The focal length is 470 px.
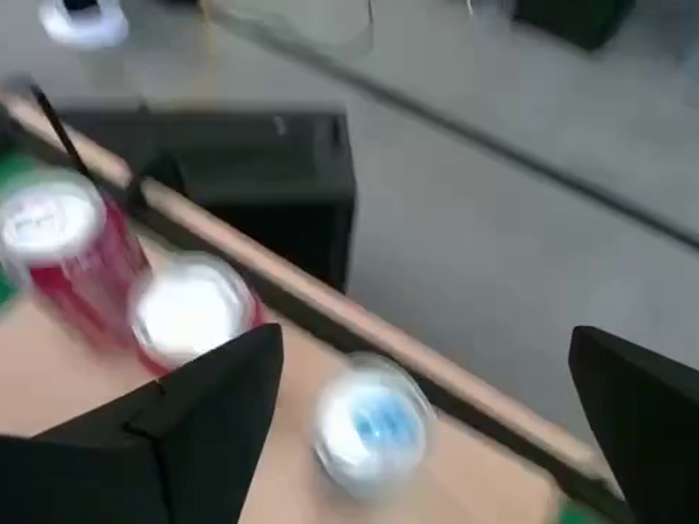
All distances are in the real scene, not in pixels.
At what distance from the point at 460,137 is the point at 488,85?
337mm

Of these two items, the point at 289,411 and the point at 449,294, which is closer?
the point at 289,411

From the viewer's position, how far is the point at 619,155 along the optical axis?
174.9cm

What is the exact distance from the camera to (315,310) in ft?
1.132

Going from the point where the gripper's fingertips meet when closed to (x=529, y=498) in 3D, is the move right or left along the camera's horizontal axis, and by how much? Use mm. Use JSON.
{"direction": "right", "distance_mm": 89}

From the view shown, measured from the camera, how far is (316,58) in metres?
1.931

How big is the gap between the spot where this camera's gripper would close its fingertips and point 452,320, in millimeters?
1272

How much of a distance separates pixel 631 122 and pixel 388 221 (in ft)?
3.898

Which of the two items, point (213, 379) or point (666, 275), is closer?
point (213, 379)

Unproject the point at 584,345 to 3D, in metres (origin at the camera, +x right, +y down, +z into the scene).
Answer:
(0.050, 0.018, 0.097)

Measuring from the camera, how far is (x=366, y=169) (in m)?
1.622

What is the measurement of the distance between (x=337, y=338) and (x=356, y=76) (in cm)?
173.3

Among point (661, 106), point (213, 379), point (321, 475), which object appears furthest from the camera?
point (661, 106)

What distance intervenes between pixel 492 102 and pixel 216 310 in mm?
1885

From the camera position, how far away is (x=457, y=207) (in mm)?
1572

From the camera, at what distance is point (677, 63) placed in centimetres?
212.7

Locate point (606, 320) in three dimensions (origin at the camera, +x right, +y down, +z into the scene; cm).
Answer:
(78.5, 18.0, 137.9)

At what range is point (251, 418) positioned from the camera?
89 millimetres

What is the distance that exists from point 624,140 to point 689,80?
65.6 cm

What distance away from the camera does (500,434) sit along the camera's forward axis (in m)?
0.304

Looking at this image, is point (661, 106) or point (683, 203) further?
point (661, 106)

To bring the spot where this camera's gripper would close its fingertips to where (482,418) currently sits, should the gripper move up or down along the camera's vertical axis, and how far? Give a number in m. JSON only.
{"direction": "down", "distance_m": 0.085}

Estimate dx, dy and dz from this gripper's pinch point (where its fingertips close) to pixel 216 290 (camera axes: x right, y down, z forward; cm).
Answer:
(-7.6, -0.7, 10.2)

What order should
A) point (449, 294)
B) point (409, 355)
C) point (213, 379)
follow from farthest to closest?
point (449, 294), point (409, 355), point (213, 379)

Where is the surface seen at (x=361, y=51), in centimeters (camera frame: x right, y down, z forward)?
(5.4, -87.3, 195.5)

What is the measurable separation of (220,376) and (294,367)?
247mm

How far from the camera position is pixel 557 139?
176.7cm
